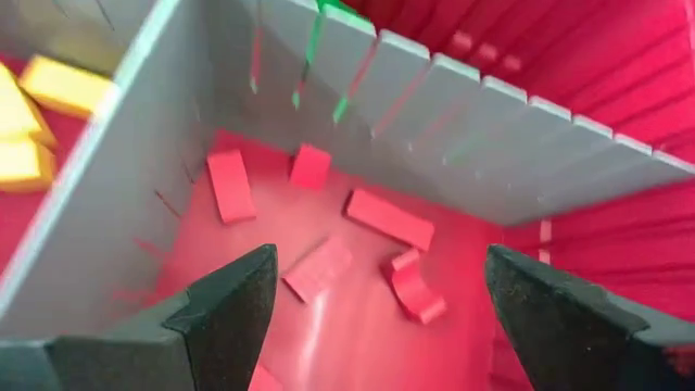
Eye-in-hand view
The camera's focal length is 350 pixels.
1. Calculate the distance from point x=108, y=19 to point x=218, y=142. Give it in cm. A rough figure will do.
13
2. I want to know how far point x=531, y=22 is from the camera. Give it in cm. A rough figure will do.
34
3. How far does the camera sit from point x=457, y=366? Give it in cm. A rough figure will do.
35
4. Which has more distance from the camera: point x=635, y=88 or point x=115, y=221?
point x=635, y=88
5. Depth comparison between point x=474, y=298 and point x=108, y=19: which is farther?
point x=474, y=298
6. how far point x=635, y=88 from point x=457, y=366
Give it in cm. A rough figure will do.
30
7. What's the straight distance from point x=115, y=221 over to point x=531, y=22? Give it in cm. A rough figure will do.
39
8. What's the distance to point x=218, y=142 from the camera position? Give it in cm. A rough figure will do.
33
